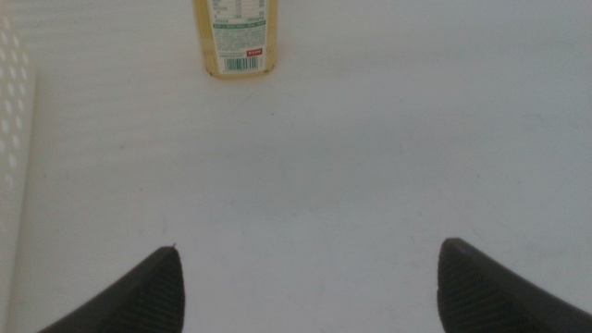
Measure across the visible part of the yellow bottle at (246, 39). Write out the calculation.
True size ≈ 5.6 cm
Endpoints: (200, 39), (277, 39)
Size in the image = 277 - 200 = 77 px
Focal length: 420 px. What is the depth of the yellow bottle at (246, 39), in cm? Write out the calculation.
Distance = focal length · true size / size in the image = 420 · 5.6 / 77 = 30.5 cm
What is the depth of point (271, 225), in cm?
27.7
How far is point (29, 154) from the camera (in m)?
0.295
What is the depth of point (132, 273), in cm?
9.8
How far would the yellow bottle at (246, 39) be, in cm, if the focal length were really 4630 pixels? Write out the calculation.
Distance = focal length · true size / size in the image = 4630 · 5.6 / 77 = 336.7 cm
